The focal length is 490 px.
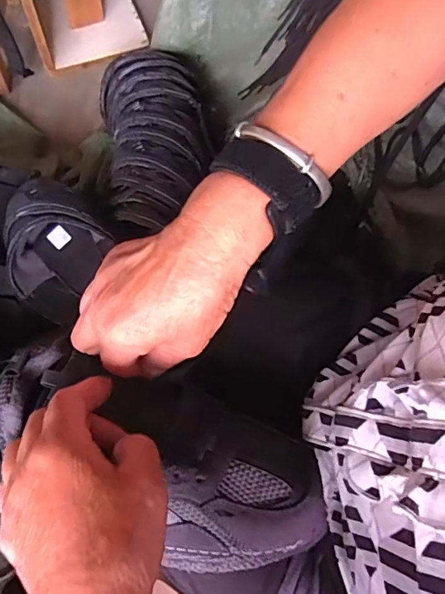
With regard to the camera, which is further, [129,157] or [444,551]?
[129,157]

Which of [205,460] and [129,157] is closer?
[205,460]

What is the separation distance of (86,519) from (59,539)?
0.046 feet

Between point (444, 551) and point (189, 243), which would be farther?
point (189, 243)

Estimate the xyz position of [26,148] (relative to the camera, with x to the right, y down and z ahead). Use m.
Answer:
(-0.368, -0.273, 0.868)

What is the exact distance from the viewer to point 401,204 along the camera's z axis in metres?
0.667

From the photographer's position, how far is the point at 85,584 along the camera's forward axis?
191 millimetres

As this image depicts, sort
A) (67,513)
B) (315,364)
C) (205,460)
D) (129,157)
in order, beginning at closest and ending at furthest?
(67,513) → (205,460) → (315,364) → (129,157)

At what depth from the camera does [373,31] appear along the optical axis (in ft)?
0.792

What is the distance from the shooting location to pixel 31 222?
0.640 meters

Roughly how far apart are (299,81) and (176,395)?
0.208 m

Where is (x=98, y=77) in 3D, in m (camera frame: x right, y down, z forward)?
(-0.253, -0.433, 0.946)

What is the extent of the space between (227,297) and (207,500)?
140 millimetres

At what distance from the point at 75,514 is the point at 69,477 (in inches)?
0.65

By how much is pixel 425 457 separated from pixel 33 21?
928 millimetres

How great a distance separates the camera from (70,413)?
25.2 centimetres

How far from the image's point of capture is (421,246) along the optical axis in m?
0.623

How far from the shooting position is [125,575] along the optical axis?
0.644ft

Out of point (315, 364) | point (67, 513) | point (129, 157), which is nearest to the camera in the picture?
point (67, 513)

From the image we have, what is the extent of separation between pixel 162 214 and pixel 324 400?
0.420 metres

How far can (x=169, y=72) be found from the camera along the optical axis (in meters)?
0.783

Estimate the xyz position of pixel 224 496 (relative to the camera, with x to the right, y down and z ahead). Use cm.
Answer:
(-0.2, 13.0, 31.8)

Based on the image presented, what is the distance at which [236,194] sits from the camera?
0.251m
